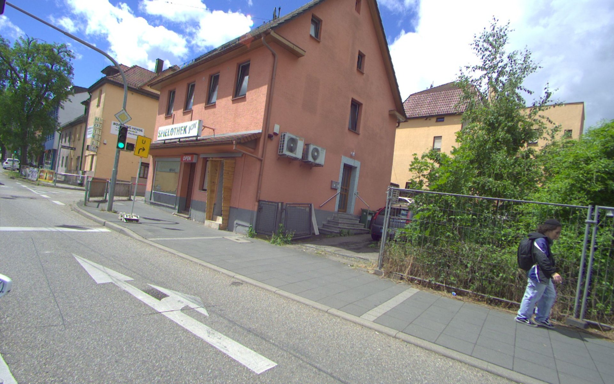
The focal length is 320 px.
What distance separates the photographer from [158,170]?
16616 mm

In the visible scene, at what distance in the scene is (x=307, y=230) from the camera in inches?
481

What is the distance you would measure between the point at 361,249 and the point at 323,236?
2228mm

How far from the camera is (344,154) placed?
1385cm

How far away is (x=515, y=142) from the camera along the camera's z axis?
8.15m

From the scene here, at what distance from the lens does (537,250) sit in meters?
4.82

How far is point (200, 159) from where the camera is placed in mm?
13418

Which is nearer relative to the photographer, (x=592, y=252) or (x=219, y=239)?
(x=592, y=252)

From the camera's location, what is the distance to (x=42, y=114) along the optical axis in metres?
29.8

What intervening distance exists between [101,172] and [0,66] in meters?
15.6

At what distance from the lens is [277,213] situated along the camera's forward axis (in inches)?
401

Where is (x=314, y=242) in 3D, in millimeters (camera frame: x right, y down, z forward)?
(217, 1375, 10688)

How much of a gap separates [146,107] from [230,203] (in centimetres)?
2121

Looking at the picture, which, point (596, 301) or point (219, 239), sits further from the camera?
point (219, 239)

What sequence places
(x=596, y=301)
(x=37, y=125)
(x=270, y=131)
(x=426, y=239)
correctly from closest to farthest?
(x=596, y=301) < (x=426, y=239) < (x=270, y=131) < (x=37, y=125)

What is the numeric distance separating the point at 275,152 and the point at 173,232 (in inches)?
165

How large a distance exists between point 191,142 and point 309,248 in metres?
6.59

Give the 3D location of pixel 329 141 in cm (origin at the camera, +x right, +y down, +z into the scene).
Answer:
(87, -237, 1309)

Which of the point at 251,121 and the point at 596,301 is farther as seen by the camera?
the point at 251,121

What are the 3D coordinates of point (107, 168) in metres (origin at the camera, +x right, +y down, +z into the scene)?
(-16.38, -2.50, 25.77)

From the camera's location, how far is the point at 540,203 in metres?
6.78

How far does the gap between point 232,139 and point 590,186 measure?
905 cm

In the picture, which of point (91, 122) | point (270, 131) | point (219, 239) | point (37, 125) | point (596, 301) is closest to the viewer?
point (596, 301)
